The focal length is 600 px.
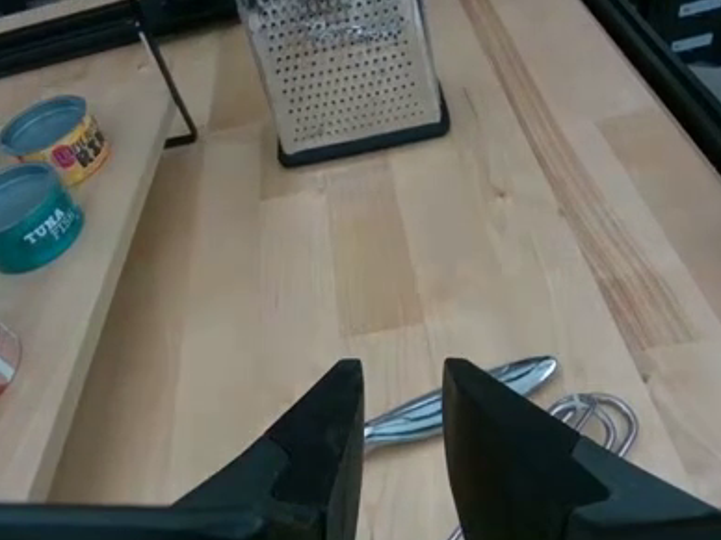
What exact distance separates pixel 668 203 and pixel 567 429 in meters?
0.32

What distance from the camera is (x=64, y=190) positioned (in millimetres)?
359

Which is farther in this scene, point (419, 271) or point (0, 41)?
point (0, 41)

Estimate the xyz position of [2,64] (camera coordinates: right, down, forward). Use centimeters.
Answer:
(-39.3, -22.7, 64.8)

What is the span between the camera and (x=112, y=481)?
30.0 cm

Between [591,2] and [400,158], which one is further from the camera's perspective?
[591,2]

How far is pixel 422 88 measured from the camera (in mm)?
409

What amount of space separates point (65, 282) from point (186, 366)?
8.4 centimetres

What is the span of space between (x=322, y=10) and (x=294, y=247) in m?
0.15

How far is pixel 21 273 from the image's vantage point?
0.35m

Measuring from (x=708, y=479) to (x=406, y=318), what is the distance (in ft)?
0.52

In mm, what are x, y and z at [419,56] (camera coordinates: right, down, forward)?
(38, -139, 394)

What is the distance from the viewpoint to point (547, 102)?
43.6cm

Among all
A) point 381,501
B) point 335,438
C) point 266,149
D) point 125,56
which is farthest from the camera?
point 125,56

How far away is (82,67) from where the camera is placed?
2.065ft

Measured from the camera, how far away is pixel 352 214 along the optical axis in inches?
15.66

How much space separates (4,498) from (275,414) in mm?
126

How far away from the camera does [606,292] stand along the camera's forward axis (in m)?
0.32

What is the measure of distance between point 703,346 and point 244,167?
1.056ft

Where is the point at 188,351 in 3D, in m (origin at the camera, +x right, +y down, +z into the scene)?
(-0.100, 0.048, 0.347)

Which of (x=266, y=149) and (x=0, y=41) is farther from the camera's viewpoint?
(x=0, y=41)

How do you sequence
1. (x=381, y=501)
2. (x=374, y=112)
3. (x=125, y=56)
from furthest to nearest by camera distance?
(x=125, y=56) → (x=374, y=112) → (x=381, y=501)

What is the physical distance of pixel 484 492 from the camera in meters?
0.08
